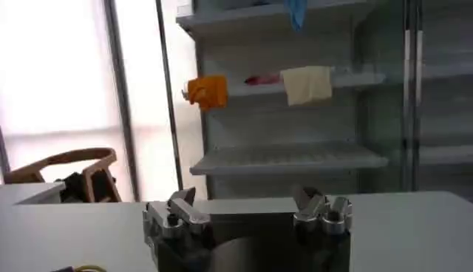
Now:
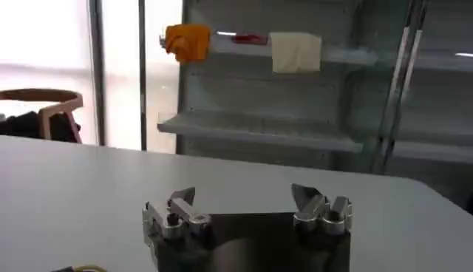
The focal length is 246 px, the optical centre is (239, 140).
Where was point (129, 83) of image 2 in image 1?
[156, 132]
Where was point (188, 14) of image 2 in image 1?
[202, 66]
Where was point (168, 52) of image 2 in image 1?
[191, 103]
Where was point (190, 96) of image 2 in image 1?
[213, 137]
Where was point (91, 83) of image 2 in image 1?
[121, 138]
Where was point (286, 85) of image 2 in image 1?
[302, 112]
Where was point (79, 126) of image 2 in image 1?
[115, 179]
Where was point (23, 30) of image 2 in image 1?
[62, 102]
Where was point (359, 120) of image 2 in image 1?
[379, 134]
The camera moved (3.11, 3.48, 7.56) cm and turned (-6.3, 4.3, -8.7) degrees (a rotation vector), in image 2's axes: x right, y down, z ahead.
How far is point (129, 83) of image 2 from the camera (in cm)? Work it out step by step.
In image 1: (156, 132)
Lens distortion: small
With the camera's turn undone = (156, 132) rotated by (6.3, -4.3, 8.7) degrees = (138, 90)
Shift in x = 138 - 129 = 9 px, too small to triangulate
Estimated depth ≈ 170.2 cm
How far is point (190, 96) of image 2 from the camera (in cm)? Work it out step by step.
In image 1: (213, 137)
Lens distortion: small
With the camera's turn undone = (213, 137) rotated by (6.3, -4.3, 8.7) degrees = (197, 104)
Shift in y = 104 - 96 = 8 px, too small to triangulate
Estimated depth ≈ 143.5 cm
